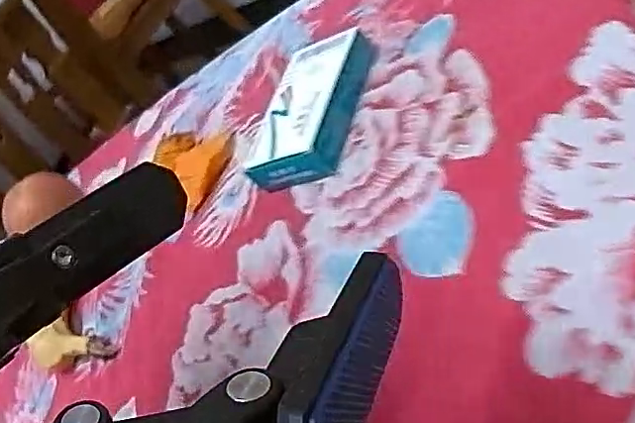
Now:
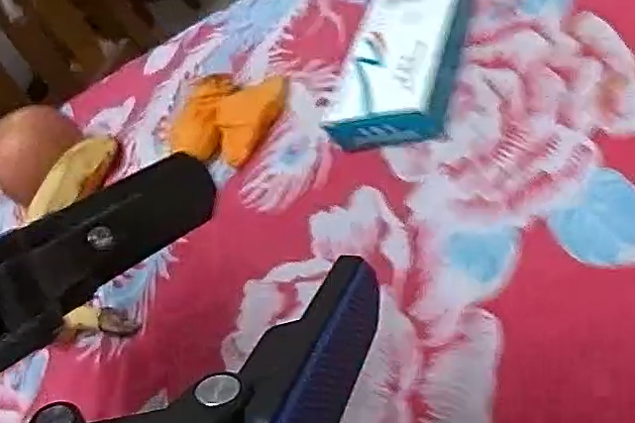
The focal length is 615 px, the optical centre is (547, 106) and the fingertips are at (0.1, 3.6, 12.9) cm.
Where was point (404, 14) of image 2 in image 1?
[311, 67]
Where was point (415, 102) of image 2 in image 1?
[305, 146]
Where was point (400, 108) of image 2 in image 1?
[294, 152]
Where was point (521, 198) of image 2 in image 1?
[382, 222]
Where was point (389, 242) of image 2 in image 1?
[288, 266]
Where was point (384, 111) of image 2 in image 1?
[283, 156]
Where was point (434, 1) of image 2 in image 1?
[334, 53]
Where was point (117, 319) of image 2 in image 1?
[101, 344]
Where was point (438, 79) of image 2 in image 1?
[324, 124]
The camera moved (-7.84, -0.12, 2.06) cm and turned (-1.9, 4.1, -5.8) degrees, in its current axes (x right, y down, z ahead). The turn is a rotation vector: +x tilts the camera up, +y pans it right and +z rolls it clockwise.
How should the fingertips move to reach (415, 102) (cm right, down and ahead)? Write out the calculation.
Match in image 1: (305, 146)
Lens distortion: too large to triangulate
Depth by eye ≈ 23.7 cm
Right of the camera = (x - centre x) × depth / focal length = (415 - 547) × 23.7 / 615 = -5.1 cm
Down from the camera = (y - centre y) × depth / focal length = (102 - 106) × 23.7 / 615 = -0.2 cm
From the fingertips = (right, down, depth) - fingertips = (-5.1, -0.2, 23.7) - (0.1, 3.6, 12.9) = (-5.2, -3.8, 10.8) cm
Between the fingers? no
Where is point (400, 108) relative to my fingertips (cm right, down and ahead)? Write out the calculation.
Match in image 1: (294, 152)
Lens distortion: too large to triangulate
Depth by eye ≈ 23.7 cm
Right of the camera = (x - centre x) × depth / focal length = (400 - 547) × 23.7 / 615 = -5.7 cm
Down from the camera = (y - centre y) × depth / focal length = (108 - 106) × 23.7 / 615 = 0.1 cm
From the fingertips = (right, down, depth) - fingertips = (-5.7, 0.1, 23.7) - (0.1, 3.6, 12.9) = (-5.8, -3.5, 10.8) cm
Between the fingers? no
